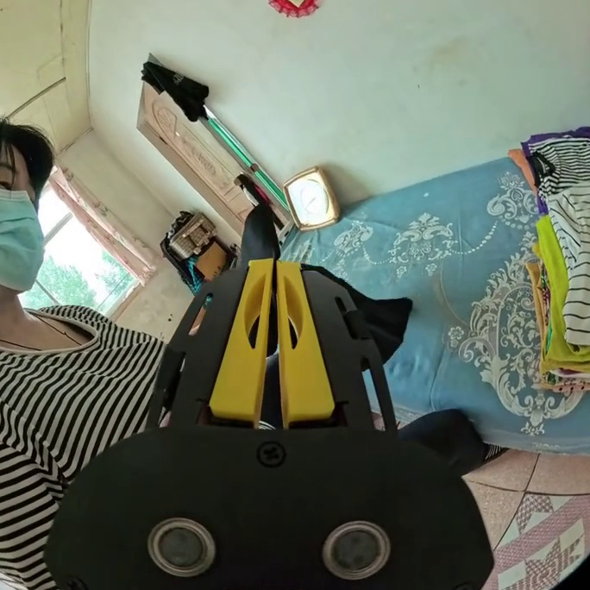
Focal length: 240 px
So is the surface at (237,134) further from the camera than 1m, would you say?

yes

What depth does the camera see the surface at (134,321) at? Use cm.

305.9cm

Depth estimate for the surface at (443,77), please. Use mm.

628mm

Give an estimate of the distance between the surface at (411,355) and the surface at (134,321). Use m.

3.615m

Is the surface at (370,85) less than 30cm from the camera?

no

